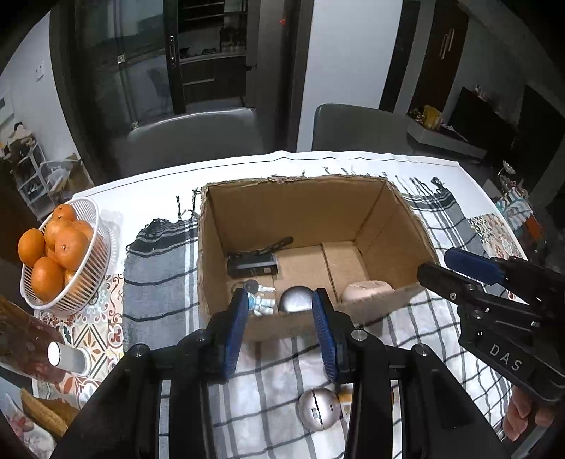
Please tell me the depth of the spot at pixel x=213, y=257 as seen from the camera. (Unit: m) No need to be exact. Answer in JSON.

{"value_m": 0.22}

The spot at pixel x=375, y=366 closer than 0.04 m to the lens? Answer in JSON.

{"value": false}

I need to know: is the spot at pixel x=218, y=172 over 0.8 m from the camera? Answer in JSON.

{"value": false}

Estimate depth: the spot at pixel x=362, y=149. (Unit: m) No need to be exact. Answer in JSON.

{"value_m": 0.60}

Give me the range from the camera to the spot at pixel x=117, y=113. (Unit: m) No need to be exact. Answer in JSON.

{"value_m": 0.94}

